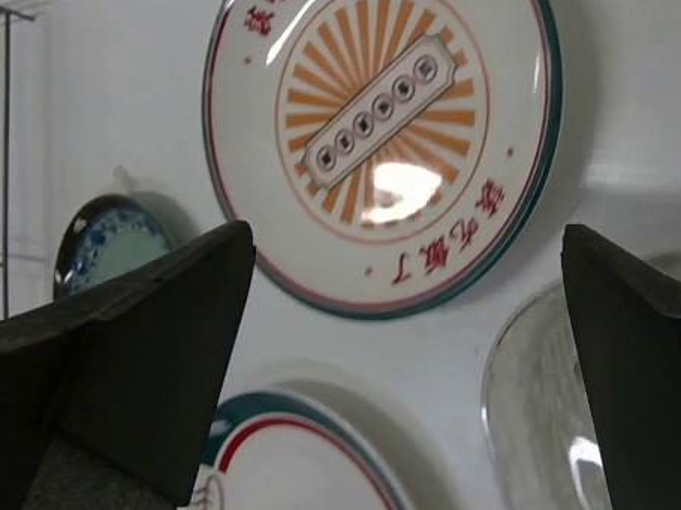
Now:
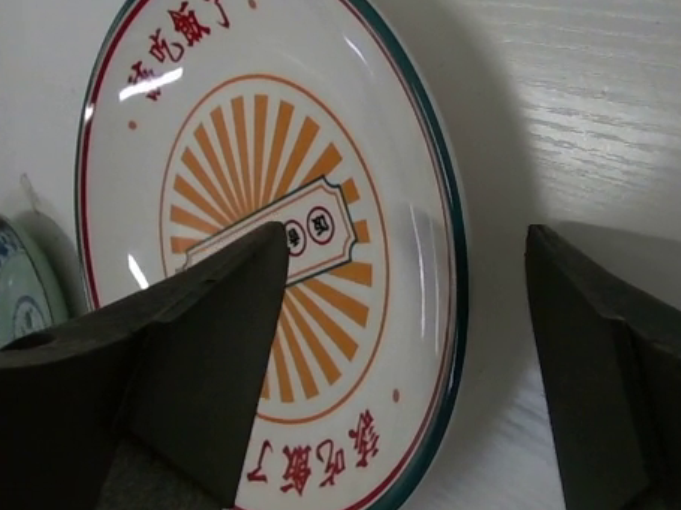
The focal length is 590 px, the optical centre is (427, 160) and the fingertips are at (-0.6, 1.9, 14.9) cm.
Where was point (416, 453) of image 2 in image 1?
[533, 181]
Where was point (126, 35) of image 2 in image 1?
out of view
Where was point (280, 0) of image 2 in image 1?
out of view
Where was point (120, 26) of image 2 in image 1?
out of view
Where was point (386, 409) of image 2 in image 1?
[504, 166]
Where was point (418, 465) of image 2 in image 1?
[536, 187]
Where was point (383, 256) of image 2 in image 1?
[480, 68]
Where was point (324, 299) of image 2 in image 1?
[436, 122]
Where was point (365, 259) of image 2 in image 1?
[466, 76]
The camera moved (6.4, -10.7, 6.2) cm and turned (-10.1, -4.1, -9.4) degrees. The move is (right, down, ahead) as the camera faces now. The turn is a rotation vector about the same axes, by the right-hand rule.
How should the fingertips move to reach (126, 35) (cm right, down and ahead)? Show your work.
In image 1: out of view, so can't triangulate
Depth ≈ 22.7 cm
Right of the camera = (x - centre x) * depth / focal length = (126 - 427) * 22.7 / 590 = -11.6 cm
Down from the camera = (y - centre y) * depth / focal length = (35 - 160) * 22.7 / 590 = -4.8 cm
Offset = (right, down, depth) - fingertips = (-11.6, -4.8, 22.7) - (-0.6, 1.9, 14.9) = (-11.0, -6.7, 7.8) cm
Between the fingers? no
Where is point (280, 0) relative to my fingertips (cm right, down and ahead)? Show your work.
In image 1: out of view, so can't triangulate
Depth ≈ 18.9 cm
Right of the camera = (x - centre x) * depth / focal length = (280 - 427) * 18.9 / 590 = -4.7 cm
Down from the camera = (y - centre y) * depth / focal length = (0 - 160) * 18.9 / 590 = -5.1 cm
Offset = (right, down, depth) - fingertips = (-4.7, -5.1, 18.9) - (-0.6, 1.9, 14.9) = (-4.1, -7.0, 4.0) cm
Between the fingers? no
